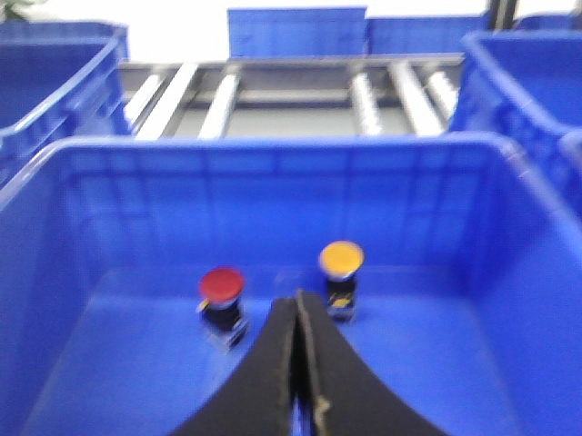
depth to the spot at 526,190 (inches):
13.5
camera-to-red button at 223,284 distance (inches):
14.9
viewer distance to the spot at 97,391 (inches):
15.0
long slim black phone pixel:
No long slim black phone in view.
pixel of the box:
274,150
